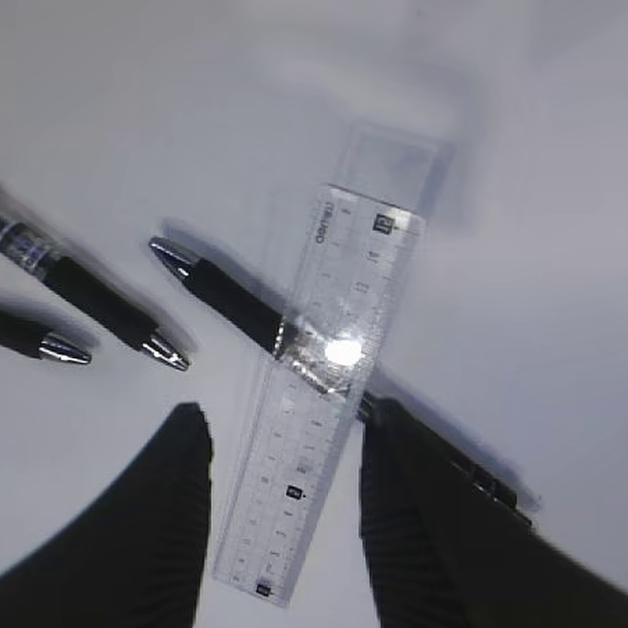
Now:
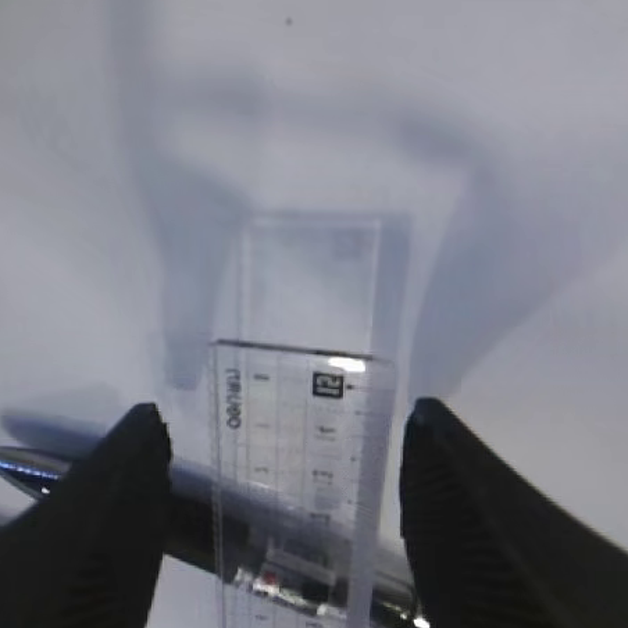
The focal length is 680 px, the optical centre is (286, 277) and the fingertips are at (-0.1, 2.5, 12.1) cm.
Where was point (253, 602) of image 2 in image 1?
[289, 375]
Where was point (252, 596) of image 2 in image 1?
[289, 371]
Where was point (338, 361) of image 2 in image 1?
[393, 210]
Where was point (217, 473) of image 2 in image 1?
[297, 274]
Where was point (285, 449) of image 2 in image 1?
[345, 263]
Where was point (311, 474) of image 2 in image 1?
[356, 284]
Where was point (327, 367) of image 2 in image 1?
[386, 212]
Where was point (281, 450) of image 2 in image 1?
[342, 264]
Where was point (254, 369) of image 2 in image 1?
[343, 205]
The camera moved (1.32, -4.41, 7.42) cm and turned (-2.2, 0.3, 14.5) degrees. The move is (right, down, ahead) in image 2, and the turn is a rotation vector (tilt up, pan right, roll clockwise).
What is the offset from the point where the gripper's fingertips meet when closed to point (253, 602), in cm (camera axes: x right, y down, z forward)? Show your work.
Same point in image 1: (289, 375)
Lens distortion: small
Corrected for the turn = (289, 375) rotated by (2.2, -0.3, -14.5) degrees = (307, 345)
Parallax in y = 345 - 602 = -257 px
Pixels from centre = 345 - 277 = 68 px
Depth = (focal length * move down - pixels from centre * move ahead) / parallax = (680 * (-4.41) - 68 * 7.42) / (-257) = (-2998.8 - 504.56) / (-257) = -3503.36 / (-257) = 13.6 cm
Right of the camera = (x - centre x) * depth / focal length = (253 - 286) * 13.6 / 680 = -0.7 cm
Down from the camera = (y - centre y) * depth / focal length = (602 - 277) * 13.6 / 680 = 6.5 cm
From the fingertips = (right, down, depth) - fingertips = (-0.7, 6.5, 13.6) - (-0.1, 2.5, 12.1) = (-0.6, 4.0, 1.5) cm
Is that point where the fingertips would close? no
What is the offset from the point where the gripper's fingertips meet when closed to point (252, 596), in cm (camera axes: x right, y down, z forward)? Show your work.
Same point in image 1: (289, 371)
Lens distortion: small
Corrected for the turn = (289, 371) rotated by (2.2, -0.3, -14.5) degrees = (306, 342)
Parallax in y = 342 - 596 = -254 px
Pixels from centre = 342 - 277 = 65 px
Depth = (focal length * move down - pixels from centre * move ahead) / parallax = (680 * (-4.41) - 65 * 7.42) / (-254) = (-2998.8 - 482.3) / (-254) = -3481.1 / (-254) = 13.7 cm
Right of the camera = (x - centre x) * depth / focal length = (252 - 286) * 13.7 / 680 = -0.7 cm
Down from the camera = (y - centre y) * depth / focal length = (596 - 277) * 13.7 / 680 = 6.4 cm
From the fingertips = (right, down, depth) - fingertips = (-0.7, 6.4, 13.7) - (-0.1, 2.5, 12.1) = (-0.6, 3.9, 1.6) cm
Is that point where the fingertips would close? no
